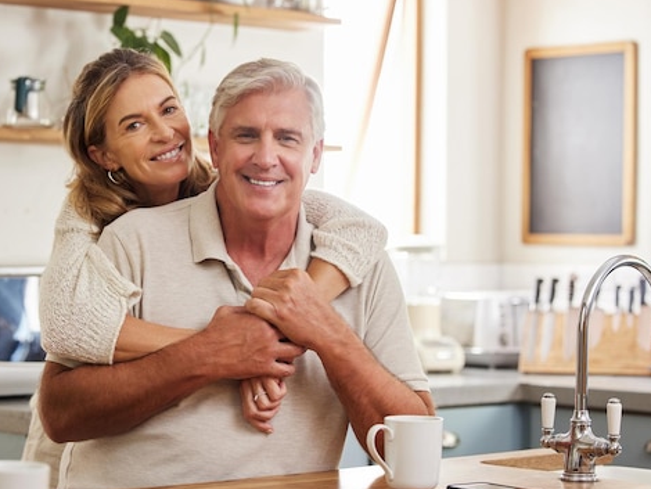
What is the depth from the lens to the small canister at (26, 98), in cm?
386.7
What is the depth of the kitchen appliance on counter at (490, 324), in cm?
482.4
